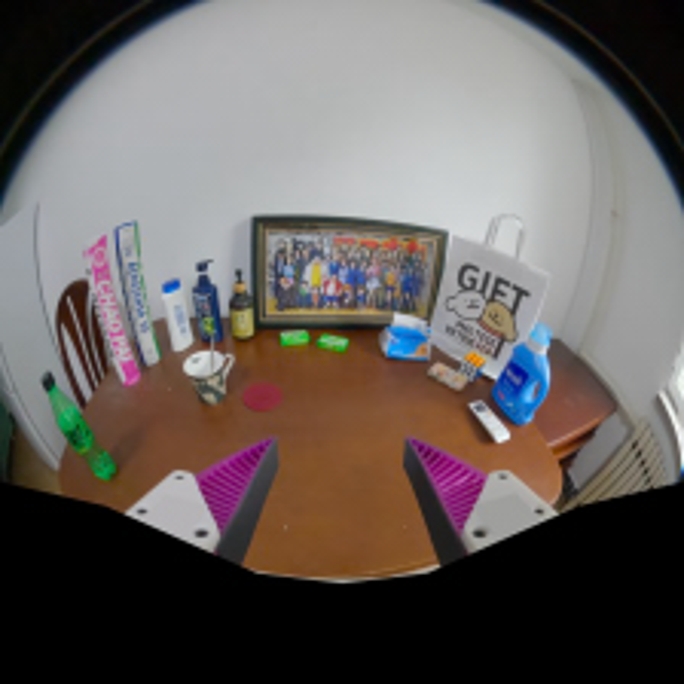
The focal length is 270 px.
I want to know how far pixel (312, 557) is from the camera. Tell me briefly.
It's 29.7 centimetres away.
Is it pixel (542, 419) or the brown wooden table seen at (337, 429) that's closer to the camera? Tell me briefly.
Going with the brown wooden table seen at (337, 429).
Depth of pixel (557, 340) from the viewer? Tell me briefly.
The camera is 120.2 centimetres from pixel (557, 340).
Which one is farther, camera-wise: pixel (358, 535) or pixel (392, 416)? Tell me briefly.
Pixel (392, 416), by depth.
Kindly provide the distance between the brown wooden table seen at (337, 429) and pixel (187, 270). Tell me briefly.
Somewhere around 70.9 centimetres.
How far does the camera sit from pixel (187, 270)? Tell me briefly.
It's 77.6 centimetres away.
